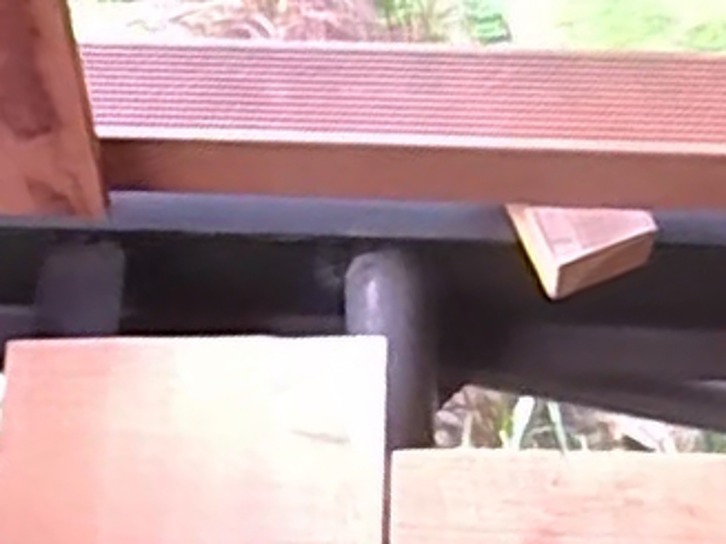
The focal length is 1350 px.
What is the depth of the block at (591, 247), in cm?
70.7
